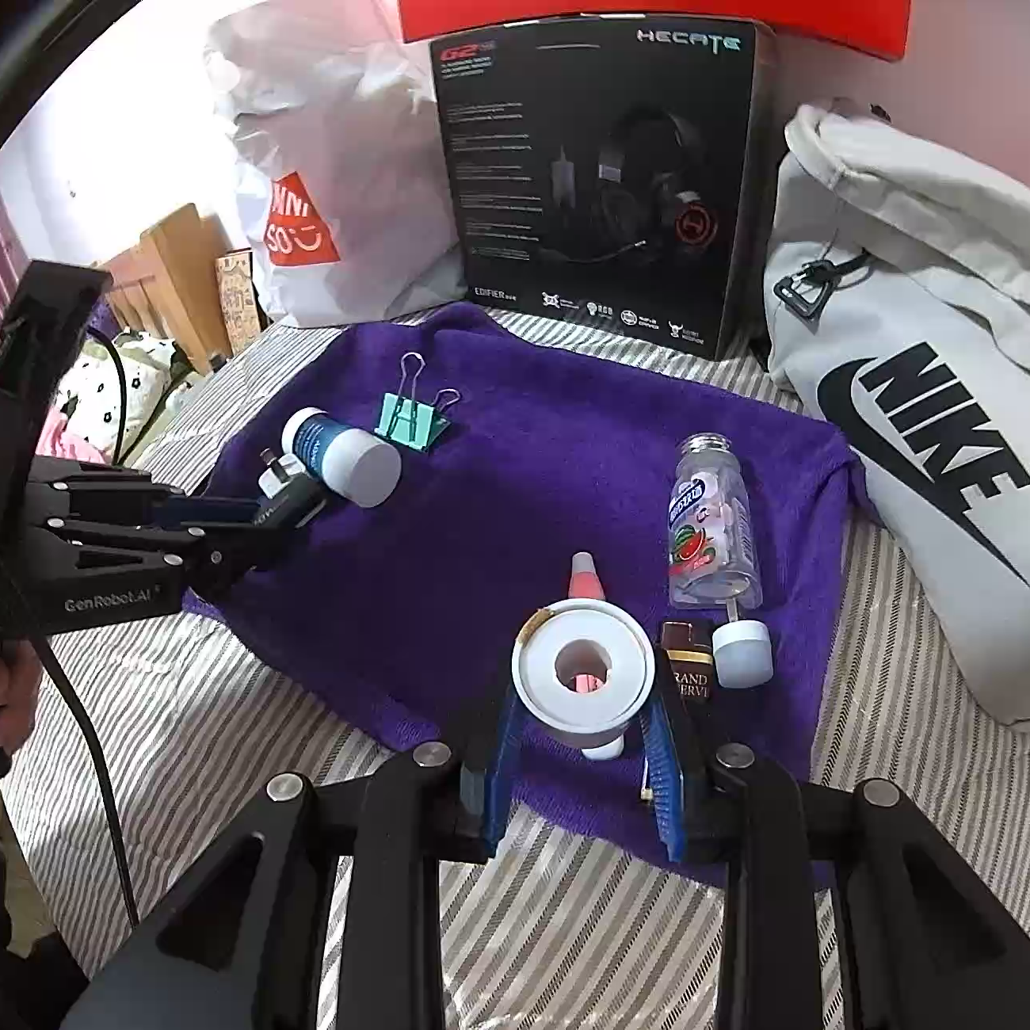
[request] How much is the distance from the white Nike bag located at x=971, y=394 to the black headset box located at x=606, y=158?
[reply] 9.3 in
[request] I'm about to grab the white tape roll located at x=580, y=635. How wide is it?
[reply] 1.2 in
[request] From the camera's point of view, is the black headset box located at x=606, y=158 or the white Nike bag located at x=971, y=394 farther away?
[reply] The black headset box
